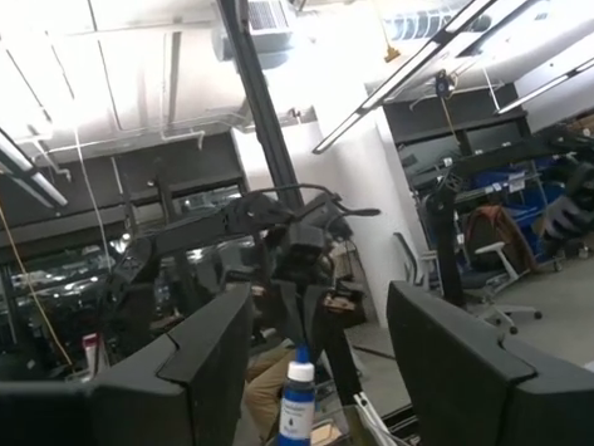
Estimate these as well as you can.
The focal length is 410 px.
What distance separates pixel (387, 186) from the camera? around 4.70 m
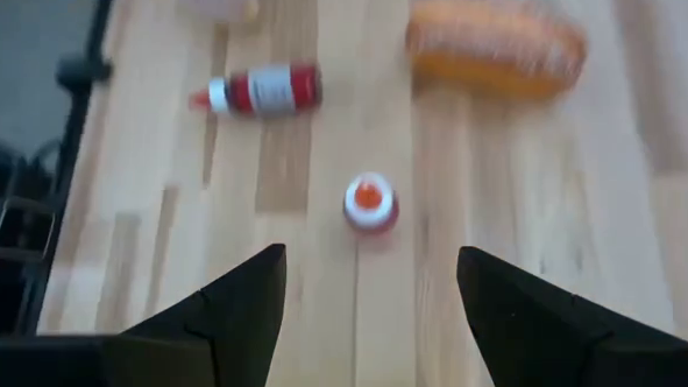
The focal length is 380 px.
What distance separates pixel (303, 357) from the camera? around 0.28 m
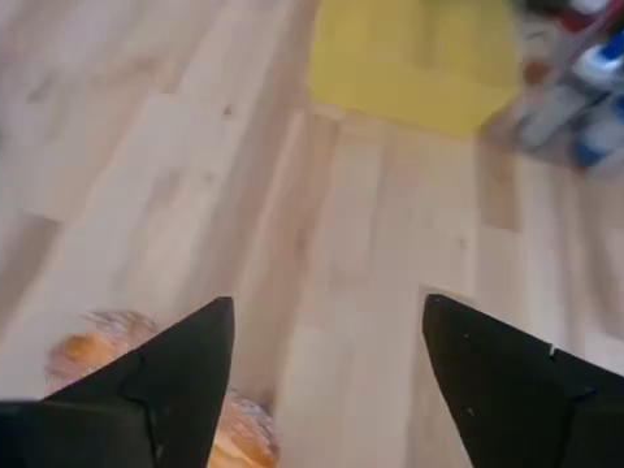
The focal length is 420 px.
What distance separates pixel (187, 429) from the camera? around 0.07 m
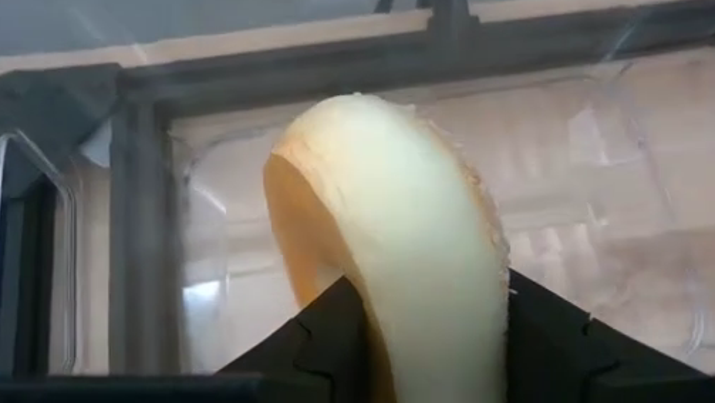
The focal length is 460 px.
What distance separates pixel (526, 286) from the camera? around 0.09 m
